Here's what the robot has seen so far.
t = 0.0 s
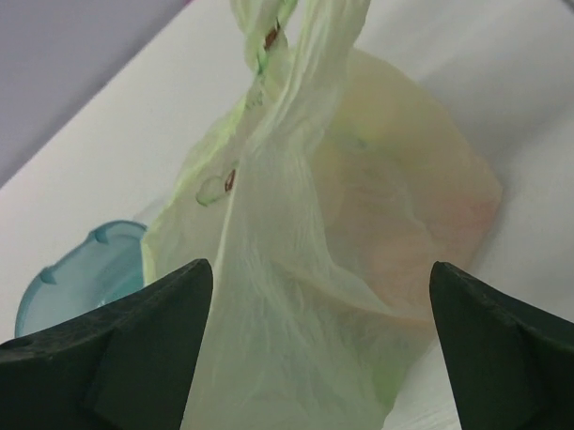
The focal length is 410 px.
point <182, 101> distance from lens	54.9 cm
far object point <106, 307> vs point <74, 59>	point <74, 59>
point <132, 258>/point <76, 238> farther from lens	point <76, 238>
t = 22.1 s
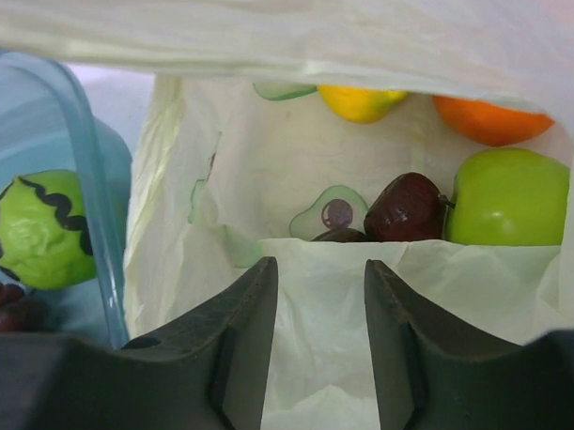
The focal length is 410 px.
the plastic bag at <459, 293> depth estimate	19.4 cm
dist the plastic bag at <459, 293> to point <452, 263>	1.6 cm
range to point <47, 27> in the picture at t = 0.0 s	53.0 cm
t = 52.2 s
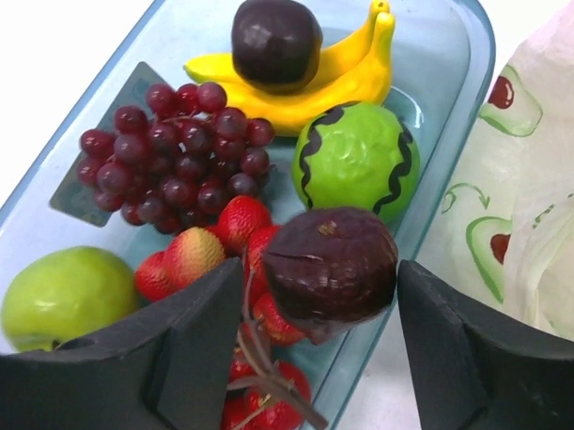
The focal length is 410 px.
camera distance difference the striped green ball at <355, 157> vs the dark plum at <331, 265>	10.0 cm
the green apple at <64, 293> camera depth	25.8 cm
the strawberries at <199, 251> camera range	24.8 cm
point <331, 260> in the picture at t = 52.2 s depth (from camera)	12.9 cm
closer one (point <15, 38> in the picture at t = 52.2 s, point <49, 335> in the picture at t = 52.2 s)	point <49, 335> in the picture at t = 52.2 s
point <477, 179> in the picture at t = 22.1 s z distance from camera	20.4 cm
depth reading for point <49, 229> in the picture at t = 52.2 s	30.2 cm
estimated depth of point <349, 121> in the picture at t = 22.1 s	28.6 cm
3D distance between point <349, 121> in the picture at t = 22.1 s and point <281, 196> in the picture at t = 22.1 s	7.2 cm
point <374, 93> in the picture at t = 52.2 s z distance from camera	28.0 cm
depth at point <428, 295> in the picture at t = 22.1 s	20.0 cm
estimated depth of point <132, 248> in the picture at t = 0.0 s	50.0 cm
